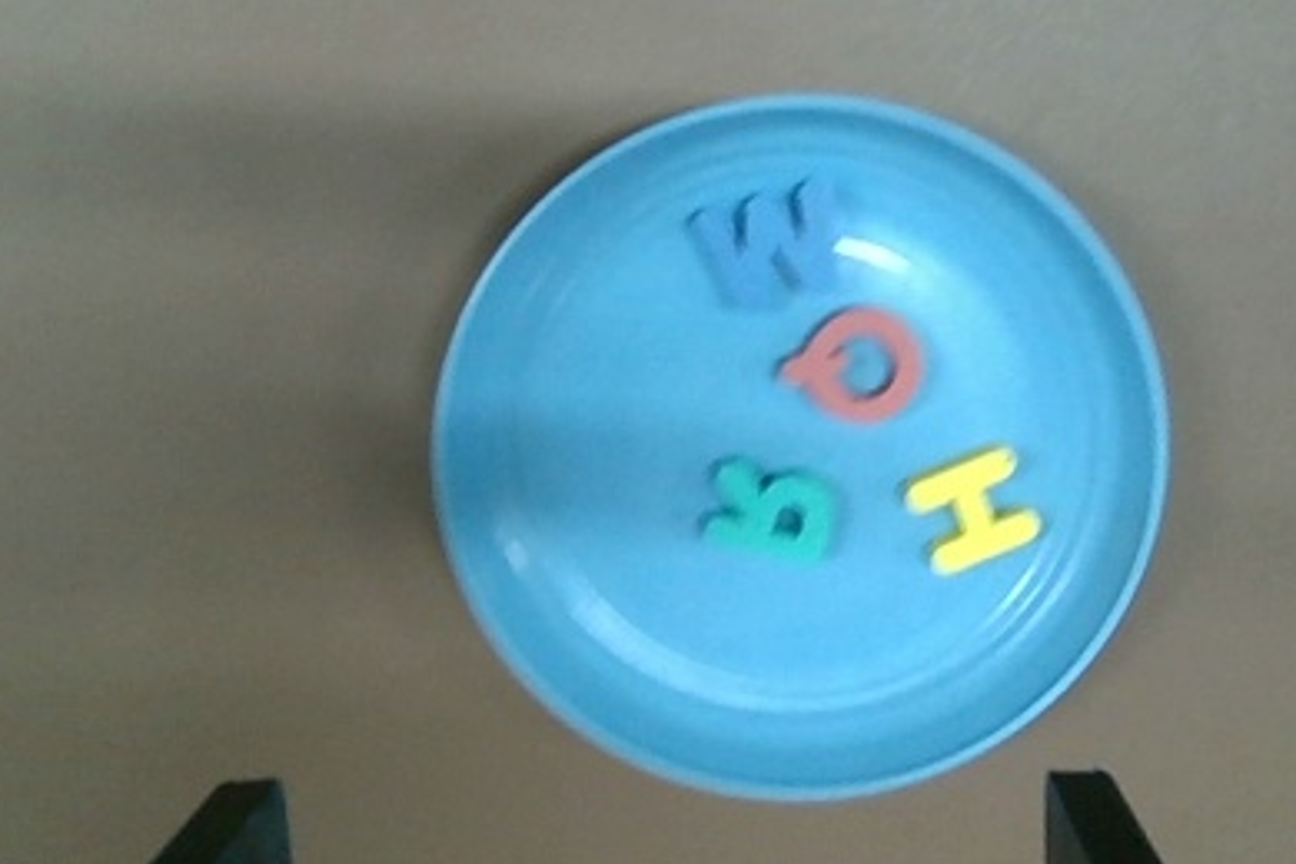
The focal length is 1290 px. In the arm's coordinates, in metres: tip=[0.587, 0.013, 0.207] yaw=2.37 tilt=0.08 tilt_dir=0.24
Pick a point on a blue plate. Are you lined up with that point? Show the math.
Blue plate: pixel (802, 450)
Where the gripper would land: (739, 404)
Error right in the image ≈ 0.017 m
Error up in the image ≈ -0.014 m
Image right, in the arm's axes = (cos(yaw), sin(yaw)) = (cos(2.37), sin(2.37)) = (-0.717, 0.697)
Image up, in the arm's axes = (-sin(yaw), cos(yaw)) = (-0.697, -0.717)
Move = error right * image right + error up * image up = 0.017 * (-0.717, 0.697) + (-0.014) * (-0.697, -0.717) = (-0.002, 0.022) m
New position = tip + move = (0.587, 0.013) + (-0.002, 0.022) = (0.585, 0.035) m
Distance to move = sqrt((-0.002)^2 + 0.022^2) = 0.022 m
Lined up (within 0.02 m)? 0.022 >= 0.02, so no
